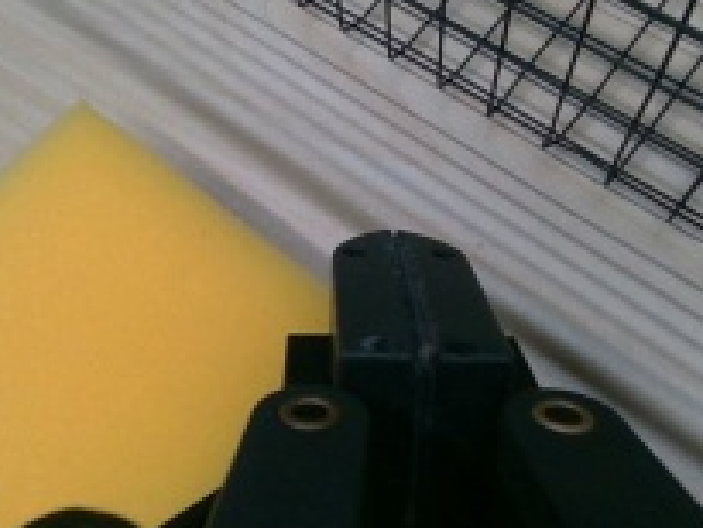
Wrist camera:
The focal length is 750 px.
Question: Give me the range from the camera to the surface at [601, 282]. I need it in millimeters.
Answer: From the lens, the surface at [601, 282] is about 141 mm away.

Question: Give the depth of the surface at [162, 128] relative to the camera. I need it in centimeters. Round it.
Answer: The surface at [162, 128] has a depth from the camera of 16 cm.

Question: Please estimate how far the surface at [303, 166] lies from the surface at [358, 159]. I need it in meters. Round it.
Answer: The surface at [358, 159] lies at a distance from the surface at [303, 166] of about 0.01 m.

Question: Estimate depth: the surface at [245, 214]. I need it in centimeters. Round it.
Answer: The z-distance from the camera to the surface at [245, 214] is 15 cm.

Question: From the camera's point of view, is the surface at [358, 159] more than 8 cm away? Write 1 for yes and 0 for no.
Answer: 1

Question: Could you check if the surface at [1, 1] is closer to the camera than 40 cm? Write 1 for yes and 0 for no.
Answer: 1

